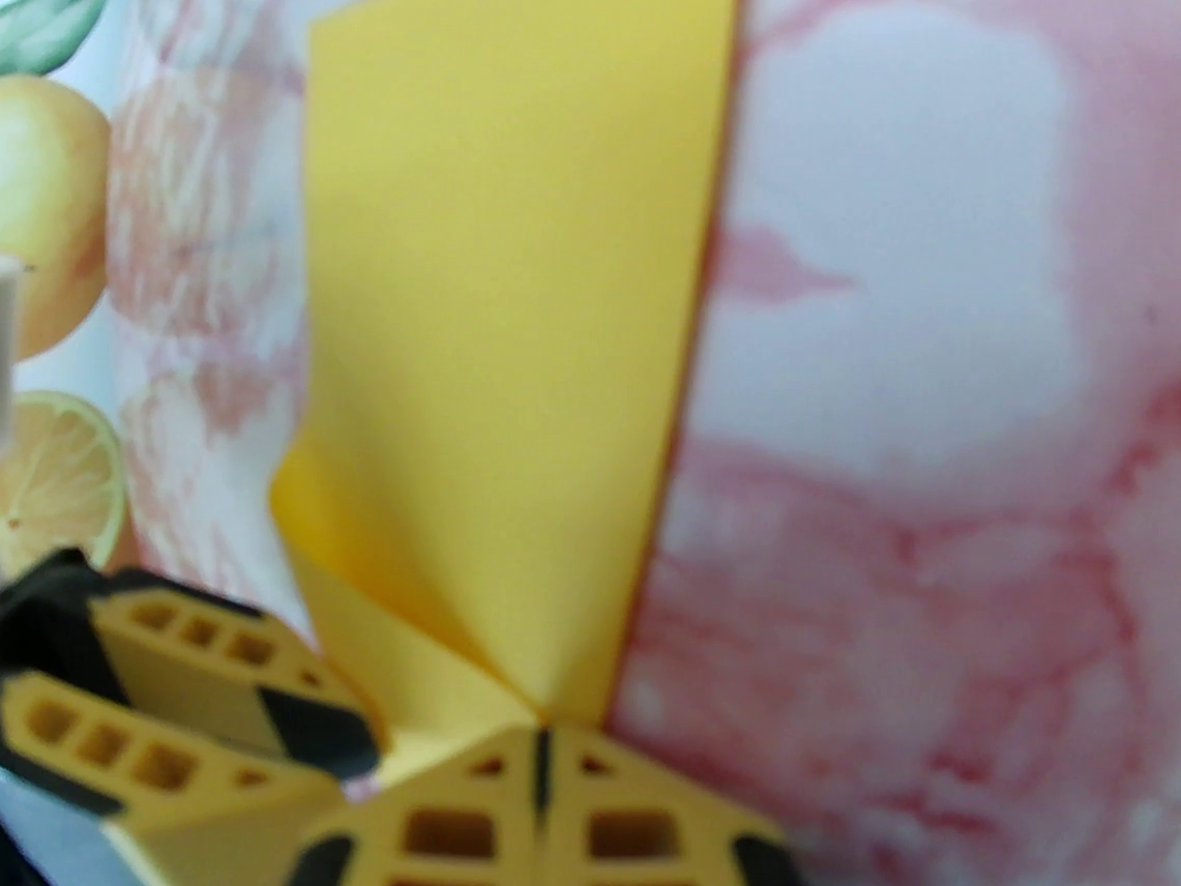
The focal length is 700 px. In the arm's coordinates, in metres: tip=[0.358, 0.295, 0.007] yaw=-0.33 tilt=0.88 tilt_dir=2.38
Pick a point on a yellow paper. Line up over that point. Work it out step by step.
Yellow paper: at (518, 115)
Where the gripper would land: (592, 760)
Error right in the image ~ -0.007 m
Error up in the image ~ 0.089 m
Image right, in the arm's axes = (cos(yaw), sin(yaw)) = (cos(-0.33), sin(-0.33)) = (0.946, -0.324)
Image up, in the arm's axes = (-sin(yaw), cos(yaw)) = (0.324, 0.946)
Move = error right * image right + error up * image up = -0.007 * (0.946, -0.324) + 0.089 * (0.324, 0.946) = (0.022, 0.086) m
Goal = tip + move = (0.358, 0.295) + (0.022, 0.086) = (0.380, 0.381) m
Distance to move = sqrt(0.022**2 + 0.086**2) = 0.089 m
Lined up before the move (within 0.02 m)? 0.089 >= 0.02, so no
